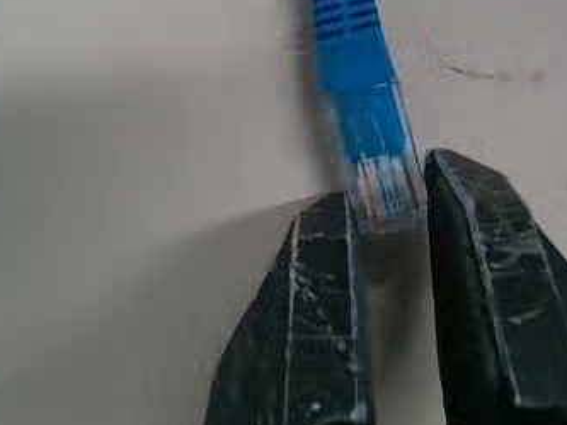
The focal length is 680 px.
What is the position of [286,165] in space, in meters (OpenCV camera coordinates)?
(0.001, -0.007, 0.105)

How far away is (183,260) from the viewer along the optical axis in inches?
4.02

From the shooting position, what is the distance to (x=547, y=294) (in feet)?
0.216

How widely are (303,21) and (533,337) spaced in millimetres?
66

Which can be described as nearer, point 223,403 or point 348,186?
point 223,403

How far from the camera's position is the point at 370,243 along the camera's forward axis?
9.8cm

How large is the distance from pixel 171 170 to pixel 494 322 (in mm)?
58

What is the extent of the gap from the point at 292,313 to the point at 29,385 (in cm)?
4.8

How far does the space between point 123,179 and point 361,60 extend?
0.041 metres

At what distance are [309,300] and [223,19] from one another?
57 millimetres

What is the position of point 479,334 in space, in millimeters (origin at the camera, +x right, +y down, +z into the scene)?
(19, 12, 65)

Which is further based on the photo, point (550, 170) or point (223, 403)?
point (550, 170)

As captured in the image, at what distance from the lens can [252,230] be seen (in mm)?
103

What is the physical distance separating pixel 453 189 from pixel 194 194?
0.040 m

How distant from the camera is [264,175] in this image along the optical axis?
0.343 feet

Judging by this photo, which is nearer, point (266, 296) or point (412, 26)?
point (266, 296)

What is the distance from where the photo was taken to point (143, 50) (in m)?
0.109

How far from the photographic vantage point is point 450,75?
10.5 cm

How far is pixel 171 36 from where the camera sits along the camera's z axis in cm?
10.9

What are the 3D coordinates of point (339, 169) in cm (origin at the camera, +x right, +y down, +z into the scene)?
(0.9, -0.7, 10.3)

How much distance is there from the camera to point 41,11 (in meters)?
0.111
